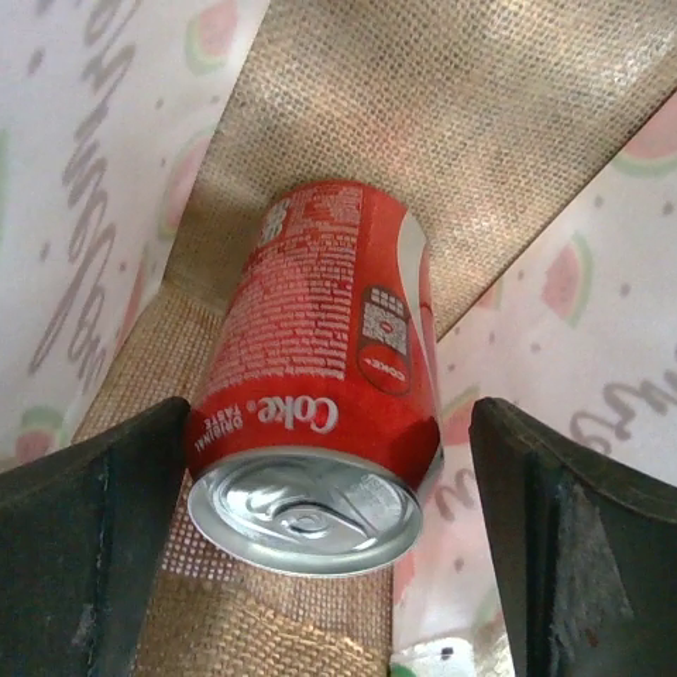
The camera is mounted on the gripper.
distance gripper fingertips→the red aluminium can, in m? 0.026
